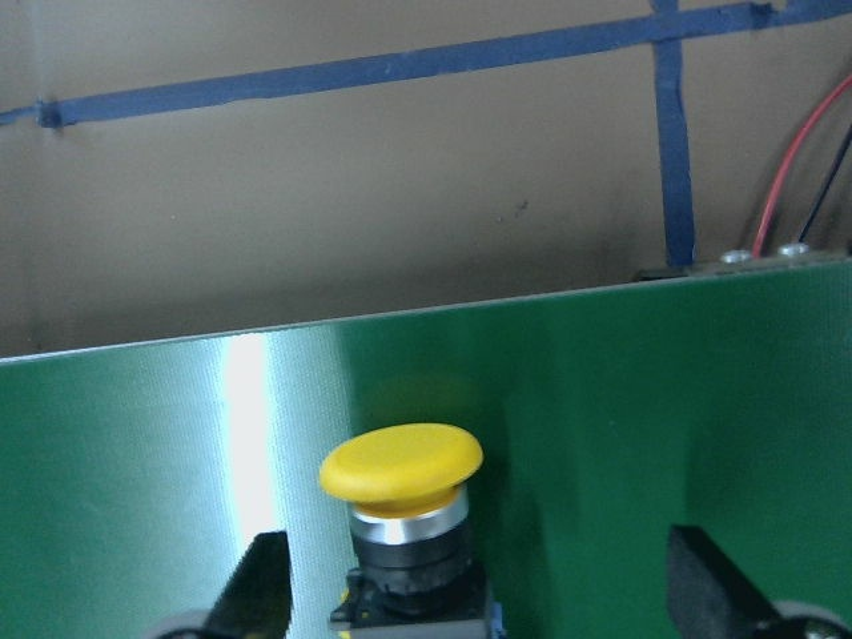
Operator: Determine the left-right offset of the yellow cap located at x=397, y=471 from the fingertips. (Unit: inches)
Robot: Close to 0.8 in to the left.
